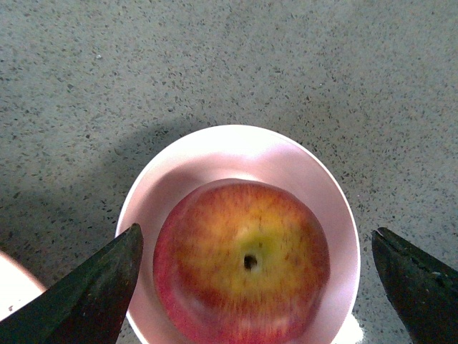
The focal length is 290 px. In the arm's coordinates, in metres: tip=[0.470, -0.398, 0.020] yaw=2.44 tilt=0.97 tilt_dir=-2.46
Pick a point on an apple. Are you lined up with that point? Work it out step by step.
Apple: pixel (243, 280)
Where the gripper would land if lowered straight down: (253, 236)
Error right in the image ≈ -0.003 m
Error up in the image ≈ -0.015 m
Image right, in the arm's axes = (cos(yaw), sin(yaw)) = (cos(2.44), sin(2.44)) = (-0.764, 0.645)
Image up, in the arm's axes = (-sin(yaw), cos(yaw)) = (-0.645, -0.764)
Move = error right × image right + error up × image up = -0.003 × (-0.764, 0.645) + (-0.015) × (-0.645, -0.764) = (0.012, 0.010) m
Target = tip + move = (0.470, -0.398) + (0.012, 0.010) = (0.482, -0.388) m
Length of the move = √(0.012² + 0.010²) = 0.016 m
Lined up (within 0.02 m)? 0.016 < 0.02, so yes
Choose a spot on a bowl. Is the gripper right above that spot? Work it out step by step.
Bowl: pixel (236, 140)
Where the gripper would land if lowered straight down: (253, 236)
Error right in the image ≈ 0.001 m
Error up in the image ≈ 0.053 m
Image right, in the arm's axes = (cos(yaw), sin(yaw)) = (cos(2.44), sin(2.44)) = (-0.764, 0.645)
Image up, in the arm's axes = (-sin(yaw), cos(yaw)) = (-0.645, -0.764)
Move = error right × image right + error up × image up = 0.001 × (-0.764, 0.645) + 0.053 × (-0.645, -0.764) = (-0.035, -0.040) m
Target = tip + move = (0.470, -0.398) + (-0.035, -0.040) = (0.435, -0.438) m
Length of the move = √((-0.035)² + (-0.040)²) = 0.053 m
Lined up (within 0.02 m)? 0.053 ≥ 0.02, so no
